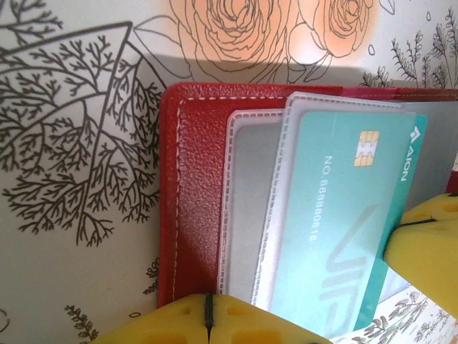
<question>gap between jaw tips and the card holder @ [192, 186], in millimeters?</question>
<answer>41</answer>
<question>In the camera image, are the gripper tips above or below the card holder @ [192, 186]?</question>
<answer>below</answer>
